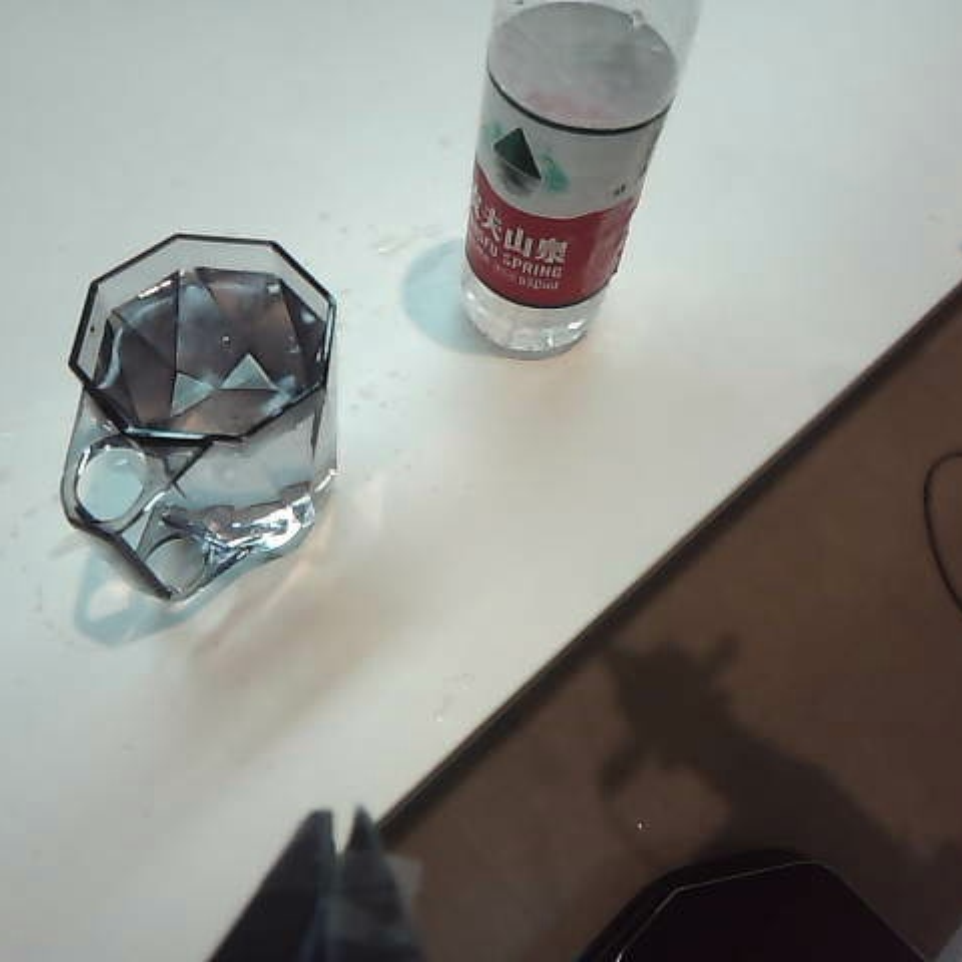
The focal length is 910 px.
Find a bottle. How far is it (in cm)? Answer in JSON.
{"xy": [582, 75], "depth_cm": 29.1}
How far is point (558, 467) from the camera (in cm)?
38.2
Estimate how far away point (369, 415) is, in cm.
39.0
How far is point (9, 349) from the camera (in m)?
0.397
